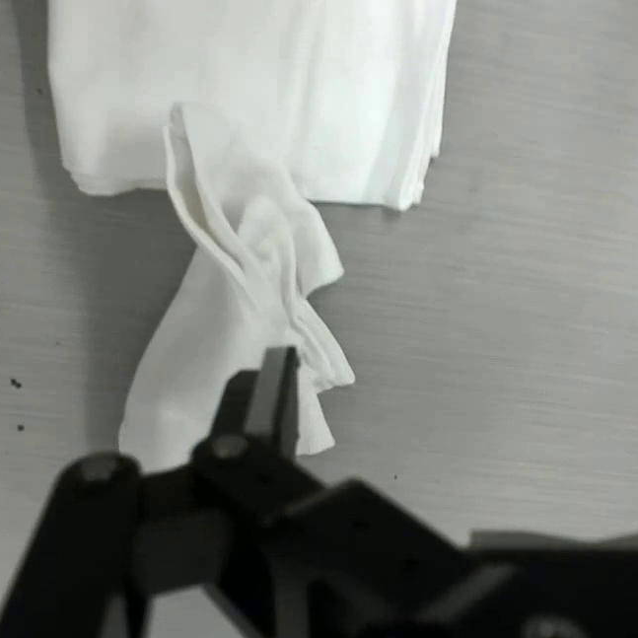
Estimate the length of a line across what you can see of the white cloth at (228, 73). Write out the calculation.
Real size ~ 19.0 cm
Edge pixels: (49, 73), (444, 73)
Apparent size = 444 - 49 = 395 px
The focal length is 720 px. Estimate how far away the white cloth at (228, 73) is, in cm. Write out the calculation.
Distance from the camera = focal length * real size / apparent size = 720 * 19.0 / 395 = 34.6 cm
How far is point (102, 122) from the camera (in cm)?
34.8
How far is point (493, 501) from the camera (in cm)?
47.9
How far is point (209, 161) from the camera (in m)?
0.368
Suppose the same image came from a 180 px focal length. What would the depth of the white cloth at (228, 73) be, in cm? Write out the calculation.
Distance from the camera = focal length * real size / apparent size = 180 * 19.0 / 395 = 8.7 cm
